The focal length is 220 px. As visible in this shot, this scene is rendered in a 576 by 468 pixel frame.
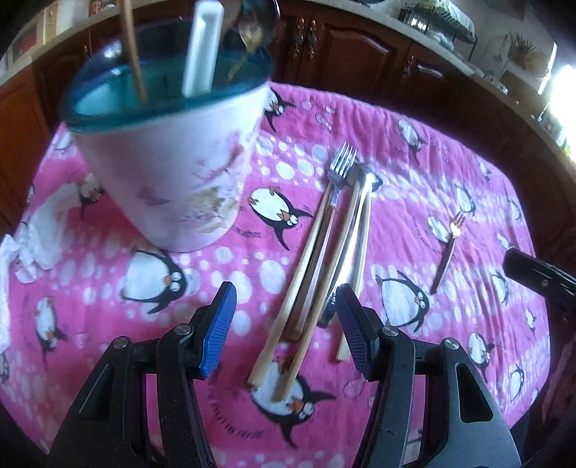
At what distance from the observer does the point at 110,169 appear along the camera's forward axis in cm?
7.0

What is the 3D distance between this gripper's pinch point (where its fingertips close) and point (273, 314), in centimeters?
1.8

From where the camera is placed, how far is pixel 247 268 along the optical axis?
151 mm

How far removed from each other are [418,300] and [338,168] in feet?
0.507

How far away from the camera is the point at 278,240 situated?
16.6cm

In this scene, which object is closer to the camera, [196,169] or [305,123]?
[196,169]

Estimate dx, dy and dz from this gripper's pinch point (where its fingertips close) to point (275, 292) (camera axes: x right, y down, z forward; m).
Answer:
(-0.006, 0.003, 0.013)

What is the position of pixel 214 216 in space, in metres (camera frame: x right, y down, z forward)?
(-0.043, -0.012, 0.130)

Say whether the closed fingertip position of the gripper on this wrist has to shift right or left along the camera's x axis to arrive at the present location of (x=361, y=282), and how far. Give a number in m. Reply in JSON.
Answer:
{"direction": "right", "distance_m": 0.058}

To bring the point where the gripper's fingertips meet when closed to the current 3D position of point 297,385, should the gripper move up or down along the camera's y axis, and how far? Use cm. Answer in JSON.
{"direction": "down", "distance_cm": 5.5}

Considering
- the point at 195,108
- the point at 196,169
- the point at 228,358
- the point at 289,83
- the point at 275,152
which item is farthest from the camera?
the point at 289,83

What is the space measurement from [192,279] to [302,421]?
11.6cm

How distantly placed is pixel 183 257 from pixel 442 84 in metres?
1.128

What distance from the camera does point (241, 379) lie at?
10.8cm

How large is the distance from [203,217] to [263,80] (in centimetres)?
8.1

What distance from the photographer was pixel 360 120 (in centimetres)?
23.3

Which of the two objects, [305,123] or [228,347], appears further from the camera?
[305,123]

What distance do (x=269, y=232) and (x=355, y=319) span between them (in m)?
0.100

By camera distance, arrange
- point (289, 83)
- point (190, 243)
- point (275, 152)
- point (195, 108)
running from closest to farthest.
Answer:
1. point (195, 108)
2. point (190, 243)
3. point (275, 152)
4. point (289, 83)

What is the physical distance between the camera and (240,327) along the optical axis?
0.127 metres

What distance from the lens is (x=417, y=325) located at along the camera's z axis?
0.143 m

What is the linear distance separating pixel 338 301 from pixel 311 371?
5.0cm

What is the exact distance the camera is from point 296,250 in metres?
0.164

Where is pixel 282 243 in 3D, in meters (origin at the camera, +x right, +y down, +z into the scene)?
(-0.002, 0.006, 0.165)

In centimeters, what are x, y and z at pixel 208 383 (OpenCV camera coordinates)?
(-4.4, 8.6, 10.3)

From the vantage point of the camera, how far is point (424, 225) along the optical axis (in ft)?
0.685

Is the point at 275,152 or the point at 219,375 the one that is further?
the point at 275,152
